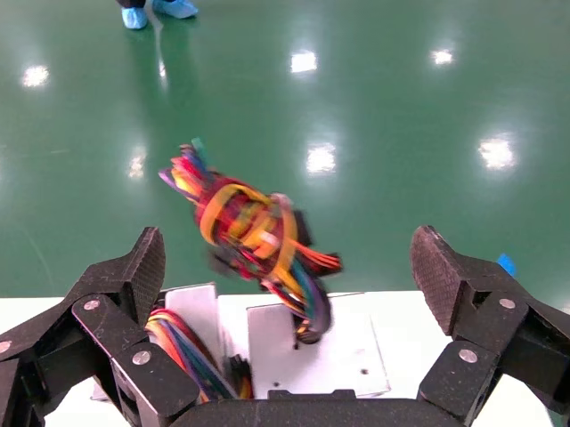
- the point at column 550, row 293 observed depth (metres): 1.28
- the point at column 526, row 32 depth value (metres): 2.18
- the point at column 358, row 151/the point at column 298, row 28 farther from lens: point at column 298, row 28
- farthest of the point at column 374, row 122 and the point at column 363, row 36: point at column 363, row 36
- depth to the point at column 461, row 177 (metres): 1.54
